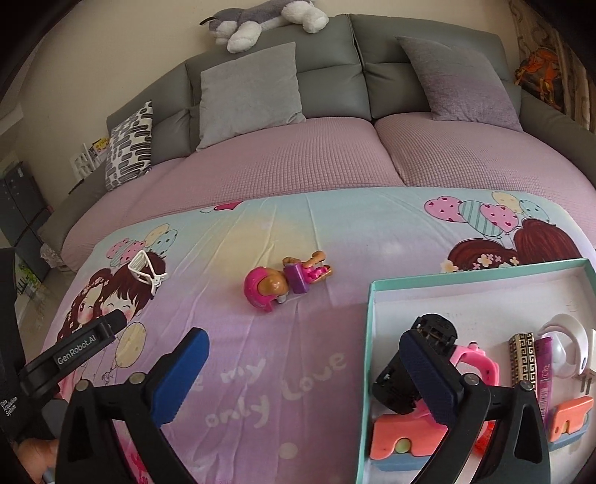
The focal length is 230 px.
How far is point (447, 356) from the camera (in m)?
0.121
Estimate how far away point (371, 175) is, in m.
0.374
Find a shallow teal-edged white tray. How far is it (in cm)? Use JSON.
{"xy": [491, 305], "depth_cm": 15.0}
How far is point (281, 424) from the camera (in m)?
0.141
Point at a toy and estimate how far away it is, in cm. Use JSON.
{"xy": [265, 285], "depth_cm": 18.9}
